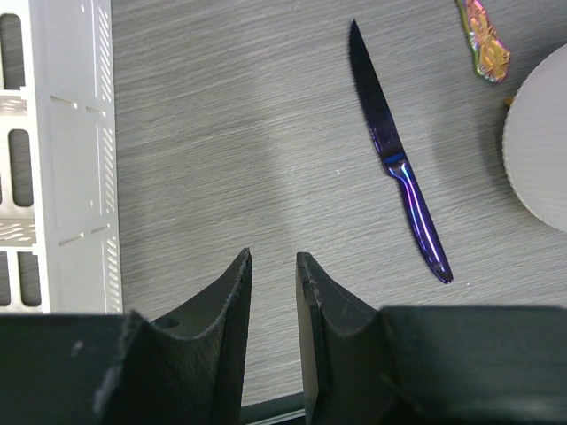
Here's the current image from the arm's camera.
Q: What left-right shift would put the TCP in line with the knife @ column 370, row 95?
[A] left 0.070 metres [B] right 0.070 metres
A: B
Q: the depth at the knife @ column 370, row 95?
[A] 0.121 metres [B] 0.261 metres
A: B
